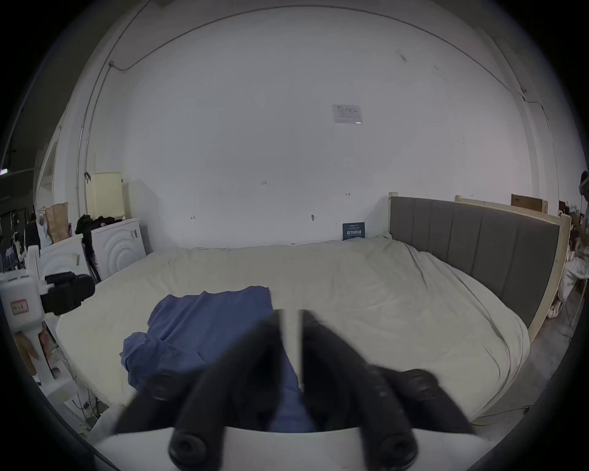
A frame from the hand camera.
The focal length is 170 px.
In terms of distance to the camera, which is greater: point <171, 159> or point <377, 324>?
Point <171, 159>
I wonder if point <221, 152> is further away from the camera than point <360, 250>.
Yes
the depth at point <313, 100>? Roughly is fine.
105 centimetres
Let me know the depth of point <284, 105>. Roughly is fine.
107 centimetres
